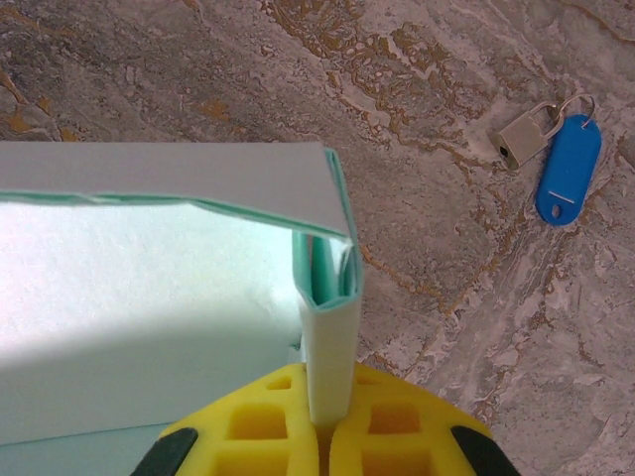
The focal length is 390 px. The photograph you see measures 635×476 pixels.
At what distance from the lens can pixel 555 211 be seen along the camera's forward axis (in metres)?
0.17

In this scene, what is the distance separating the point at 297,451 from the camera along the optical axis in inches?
2.26

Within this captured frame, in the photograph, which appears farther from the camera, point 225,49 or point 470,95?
point 470,95

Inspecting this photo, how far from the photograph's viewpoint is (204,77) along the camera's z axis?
0.14m

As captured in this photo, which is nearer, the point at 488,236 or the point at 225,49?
the point at 225,49

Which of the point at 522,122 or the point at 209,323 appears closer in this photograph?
the point at 209,323

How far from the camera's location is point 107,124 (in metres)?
0.13

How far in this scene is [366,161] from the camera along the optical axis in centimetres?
14.9

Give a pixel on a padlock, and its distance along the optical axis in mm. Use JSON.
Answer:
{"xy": [521, 139], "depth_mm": 155}

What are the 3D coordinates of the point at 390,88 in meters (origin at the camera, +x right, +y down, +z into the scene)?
(0.028, -0.058, 0.151)

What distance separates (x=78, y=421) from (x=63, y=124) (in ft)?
0.32

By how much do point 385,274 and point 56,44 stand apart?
0.14 m

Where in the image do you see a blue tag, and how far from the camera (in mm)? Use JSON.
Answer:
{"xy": [568, 171], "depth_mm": 164}

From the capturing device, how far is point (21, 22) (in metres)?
0.12

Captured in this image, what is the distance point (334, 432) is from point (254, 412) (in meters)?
0.02

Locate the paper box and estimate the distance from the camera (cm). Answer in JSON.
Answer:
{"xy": [149, 288], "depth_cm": 11.6}

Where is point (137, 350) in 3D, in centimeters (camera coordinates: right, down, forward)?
(-5.8, 3.6, 12.2)

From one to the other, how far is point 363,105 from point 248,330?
0.09 metres

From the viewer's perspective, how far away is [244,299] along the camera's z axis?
0.400 ft

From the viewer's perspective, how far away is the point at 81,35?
0.13 meters
